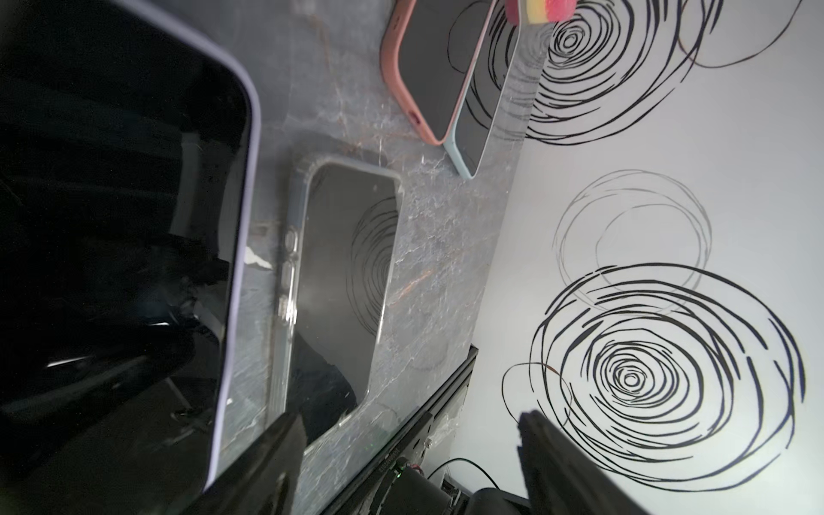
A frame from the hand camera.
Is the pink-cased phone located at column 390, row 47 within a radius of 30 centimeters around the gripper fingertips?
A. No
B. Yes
B

